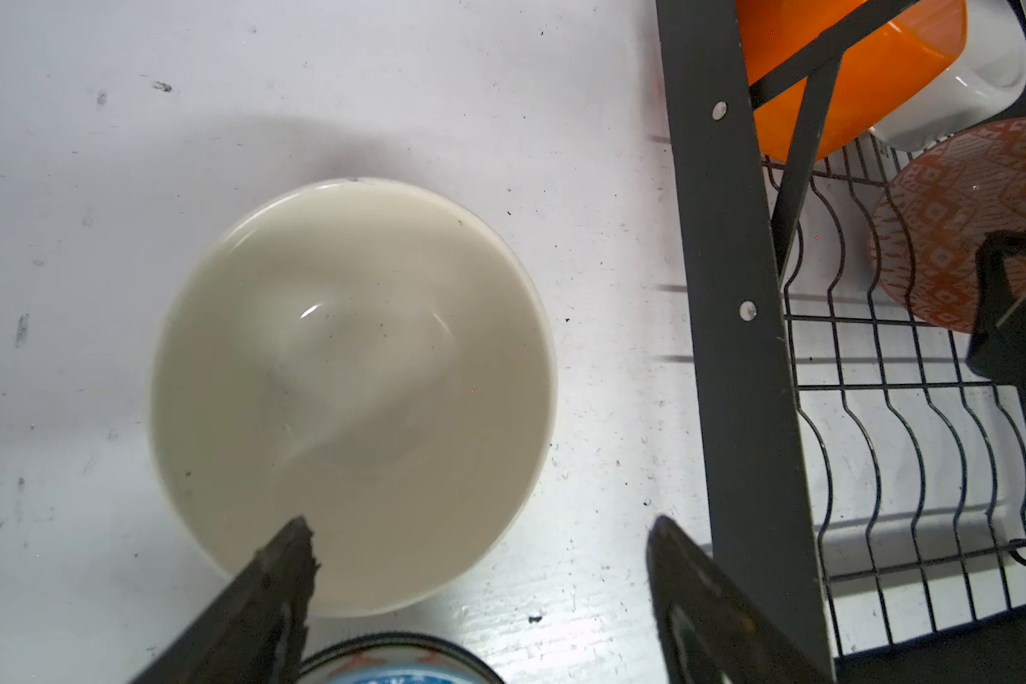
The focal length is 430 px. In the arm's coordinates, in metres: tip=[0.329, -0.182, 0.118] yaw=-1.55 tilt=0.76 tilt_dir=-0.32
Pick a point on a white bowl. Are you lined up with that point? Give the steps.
White bowl: at (353, 404)
Spot straight below the gripper: (401, 470)
Error right in the picture ≈ -0.022 m
Error up in the picture ≈ 0.026 m
Picture right, in the arm's axes = (cos(yaw), sin(yaw)) = (cos(-1.55), sin(-1.55)) = (0.021, -1.000)
Picture up, in the arm's axes = (-sin(yaw), cos(yaw)) = (1.000, 0.021)
Move = error right × picture right + error up × picture up = -0.022 × (0.021, -1.000) + 0.026 × (1.000, 0.021) = (0.026, 0.023) m
Target = tip + move = (0.329, -0.182) + (0.026, 0.023) = (0.355, -0.159) m
Length of the move = √(0.026² + 0.023²) = 0.035 m
Lined up (within 0.02 m)? 0.035 ≥ 0.02, so no
